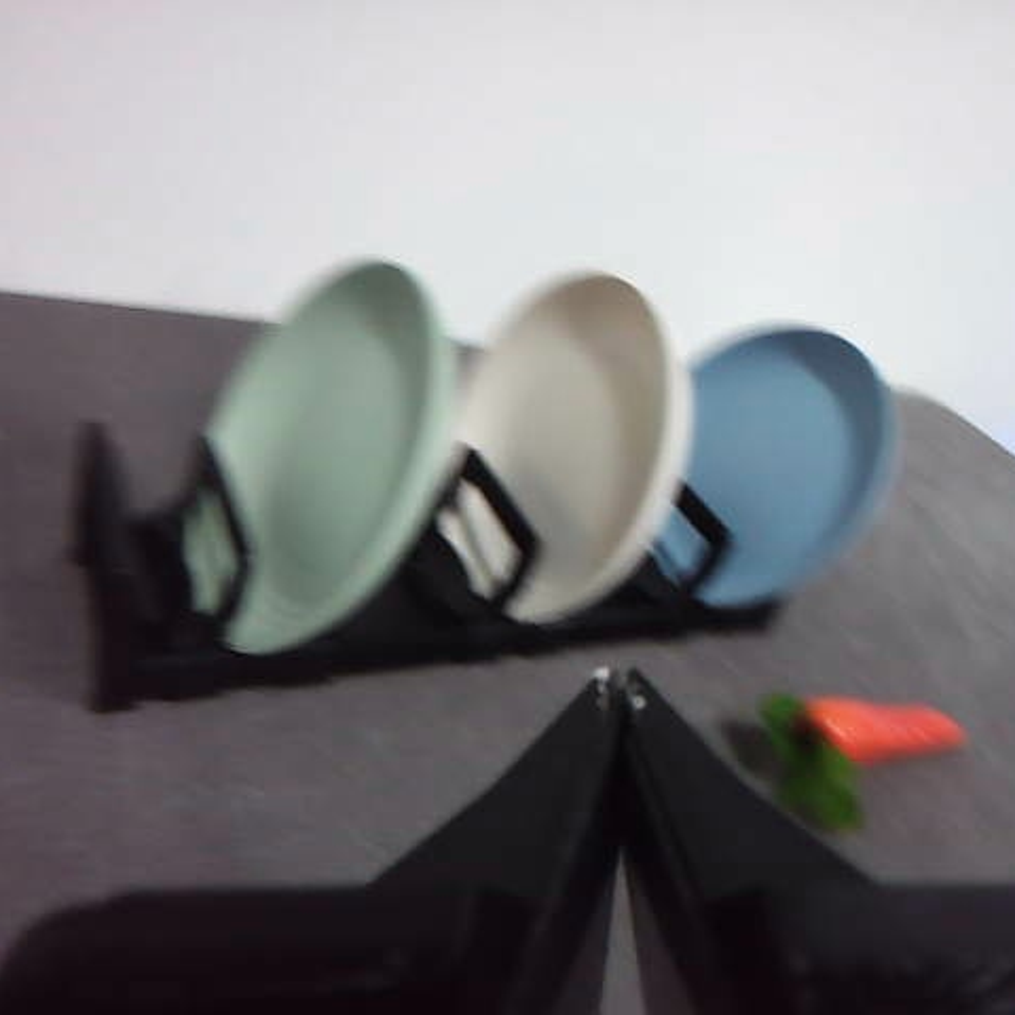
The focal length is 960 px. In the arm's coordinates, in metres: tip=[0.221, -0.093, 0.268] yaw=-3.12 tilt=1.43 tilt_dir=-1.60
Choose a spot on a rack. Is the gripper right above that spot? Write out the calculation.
Rack: at (159, 633)
Going straight down, the gripper lands: below the picture
Gap right in the picture ≈ -0.148 m
Gap up in the picture ≈ 0.264 m
Picture right, in the arm's axes = (cos(yaw), sin(yaw)) = (cos(-3.12), sin(-3.12)) = (-1.000, -0.022)
Picture up, in the arm's axes = (-sin(yaw), cos(yaw)) = (0.022, -1.000)
Move = gap right × picture right + gap up × picture up = -0.148 × (-1.000, -0.022) + 0.264 × (0.022, -1.000) = (0.154, -0.261) m
Goal = tip + move = (0.221, -0.093) + (0.154, -0.261) = (0.375, -0.354) m
Length of the move = √(0.154² + (-0.261)²) = 0.303 m
Lined up (within 0.02 m)? 0.303 ≥ 0.02, so no
